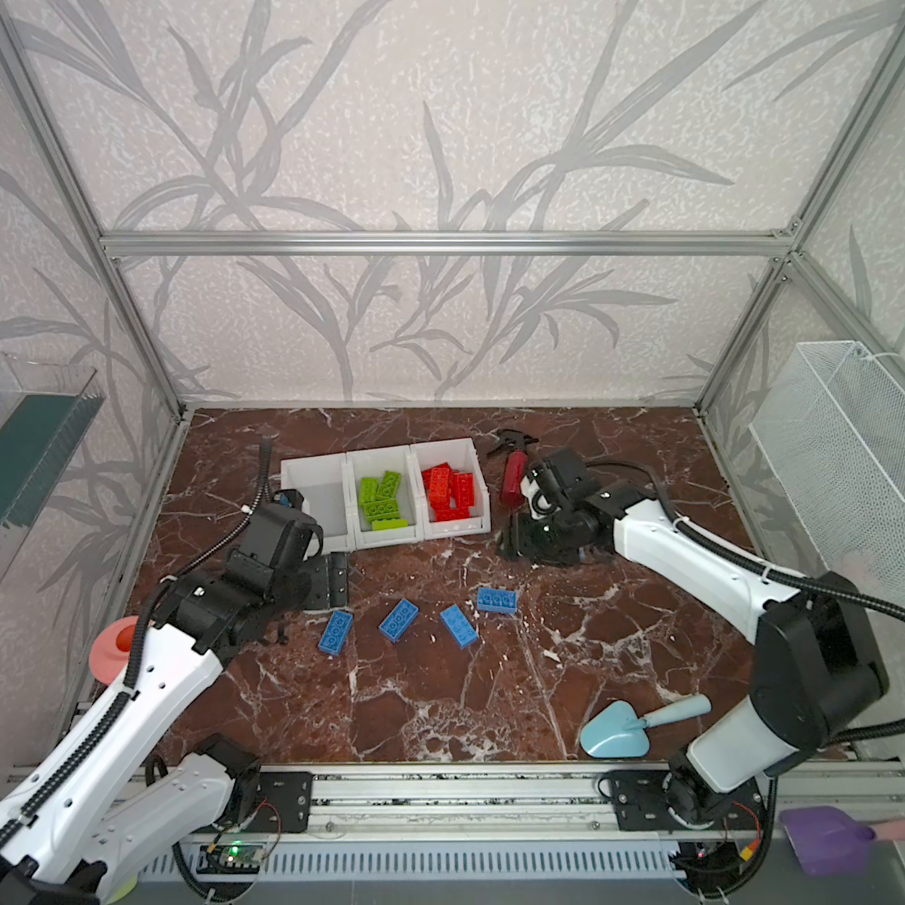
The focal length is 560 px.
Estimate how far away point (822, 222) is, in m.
0.916
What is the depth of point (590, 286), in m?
1.060
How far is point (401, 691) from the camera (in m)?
0.846
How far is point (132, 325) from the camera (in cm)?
106.2
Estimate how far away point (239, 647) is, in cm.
52.1
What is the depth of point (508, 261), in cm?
101.5
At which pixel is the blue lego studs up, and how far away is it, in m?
(461, 630), 0.893 m
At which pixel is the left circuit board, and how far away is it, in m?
(209, 856), 0.709 m
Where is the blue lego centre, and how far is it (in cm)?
(397, 622), 89.6 cm
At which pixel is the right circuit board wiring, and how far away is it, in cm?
(713, 869), 73.3 cm
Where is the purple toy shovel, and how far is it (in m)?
(825, 841), 0.714 m
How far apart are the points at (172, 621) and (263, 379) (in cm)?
80.1
